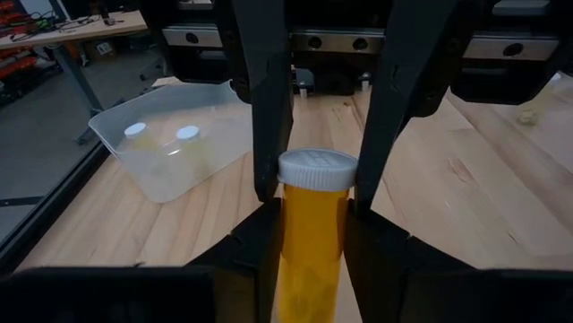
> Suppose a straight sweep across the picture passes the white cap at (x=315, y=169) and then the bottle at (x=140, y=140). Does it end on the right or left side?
Left.
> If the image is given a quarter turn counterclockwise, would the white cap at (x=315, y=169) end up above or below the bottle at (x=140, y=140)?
Above.
